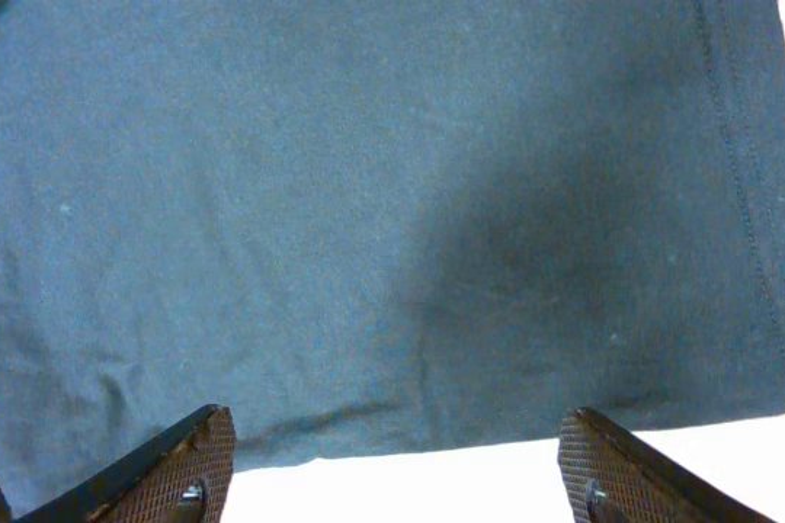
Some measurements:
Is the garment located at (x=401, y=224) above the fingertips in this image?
Yes.
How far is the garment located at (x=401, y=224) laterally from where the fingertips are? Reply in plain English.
0.002 m to the right, more or less.
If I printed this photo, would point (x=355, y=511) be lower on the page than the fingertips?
Yes.
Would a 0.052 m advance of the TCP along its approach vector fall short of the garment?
yes
